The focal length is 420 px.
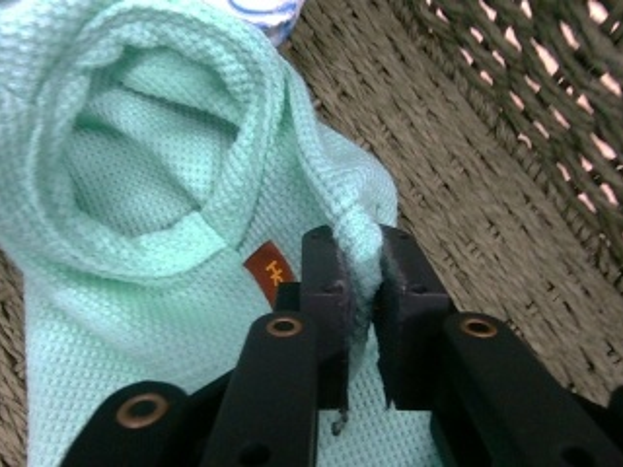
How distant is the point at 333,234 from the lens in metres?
0.098

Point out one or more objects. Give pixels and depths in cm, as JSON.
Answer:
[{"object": "mint green cloth", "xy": [148, 176], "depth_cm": 11.7}]

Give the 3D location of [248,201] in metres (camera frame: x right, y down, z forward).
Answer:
(-0.016, -0.008, 0.110)

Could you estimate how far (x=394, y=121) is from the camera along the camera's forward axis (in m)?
0.148

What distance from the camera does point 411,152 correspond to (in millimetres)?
146

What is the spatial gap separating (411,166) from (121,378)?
10.9 cm

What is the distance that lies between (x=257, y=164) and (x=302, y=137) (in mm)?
14

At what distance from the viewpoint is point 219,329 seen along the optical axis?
4.35 inches

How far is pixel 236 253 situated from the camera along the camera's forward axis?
116 millimetres

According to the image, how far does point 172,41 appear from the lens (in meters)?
0.097

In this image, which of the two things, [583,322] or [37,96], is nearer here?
[37,96]

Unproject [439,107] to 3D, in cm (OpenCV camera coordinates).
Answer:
(4.5, -4.4, 14.8)

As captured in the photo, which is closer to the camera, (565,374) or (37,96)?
(37,96)

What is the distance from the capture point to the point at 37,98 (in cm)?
9.1

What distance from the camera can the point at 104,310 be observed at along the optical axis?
10.5 cm

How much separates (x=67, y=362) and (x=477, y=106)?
14.7cm

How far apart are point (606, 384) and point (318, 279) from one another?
116mm

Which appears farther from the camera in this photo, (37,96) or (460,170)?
(460,170)
